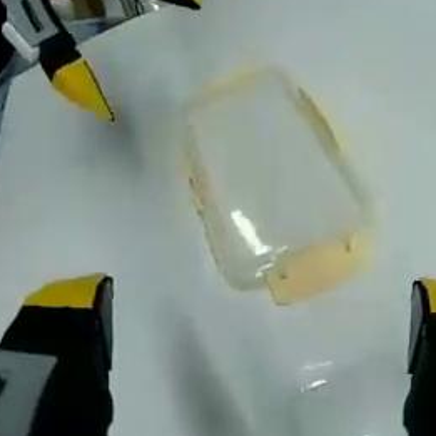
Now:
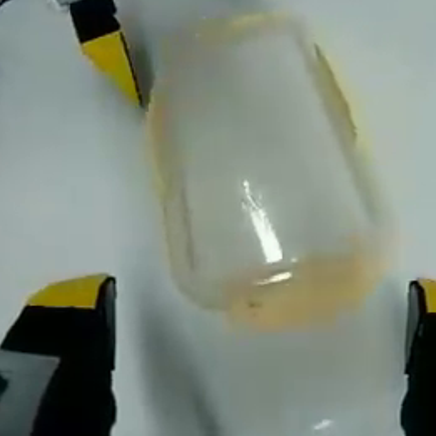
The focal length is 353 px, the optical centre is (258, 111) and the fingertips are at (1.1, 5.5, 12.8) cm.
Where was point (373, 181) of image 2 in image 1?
[356, 178]
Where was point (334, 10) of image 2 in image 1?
[310, 58]
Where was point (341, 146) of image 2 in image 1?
[327, 154]
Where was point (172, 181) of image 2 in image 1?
[206, 198]
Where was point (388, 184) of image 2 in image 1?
[368, 179]
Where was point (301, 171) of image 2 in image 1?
[298, 178]
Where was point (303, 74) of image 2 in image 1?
[291, 110]
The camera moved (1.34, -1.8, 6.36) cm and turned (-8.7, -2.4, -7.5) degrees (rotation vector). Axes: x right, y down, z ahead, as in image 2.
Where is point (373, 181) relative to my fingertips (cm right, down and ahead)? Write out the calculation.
In image 1: (356, 178)
Lens distortion: small
Without the rotation = (356, 178) rotated by (8.7, 2.4, 7.5) degrees = (364, 137)
Parallax in y = 137 - 181 = -44 px
Pixels from centre = 137 - 111 = 26 px
Depth = (focal length * move down - pixels from centre * move ahead) / parallax = (353 * (-1.8) - 26 * 6.36) / (-44) = (-635.4 - 165.36) / (-44) = -800.76 / (-44) = 18.2 cm
Right of the camera ≈ 6.2 cm
Down from the camera ≈ 3.8 cm
From the fingertips = (right, down, depth) - fingertips = (6.2, 3.8, 18.2) - (1.1, 5.5, 12.8) = (5.1, -1.7, 5.4) cm
Is that point where the fingertips would close? no
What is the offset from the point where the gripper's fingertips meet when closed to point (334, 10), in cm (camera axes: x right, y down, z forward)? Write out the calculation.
In image 1: (310, 58)
Lens distortion: small
Without the rotation = (310, 58) rotated by (8.7, 2.4, 7.5) degrees = (338, 10)
Parallax in x = 338 - 334 = 4 px, too small to triangulate
Depth ≈ 26.9 cm
Right of the camera ≈ 6.1 cm
Down from the camera ≈ -8.1 cm
From the fingertips = (right, down, depth) - fingertips = (6.1, -8.1, 26.9) - (1.1, 5.5, 12.8) = (5.0, -13.6, 14.1) cm
Is that point where the fingertips would close? no
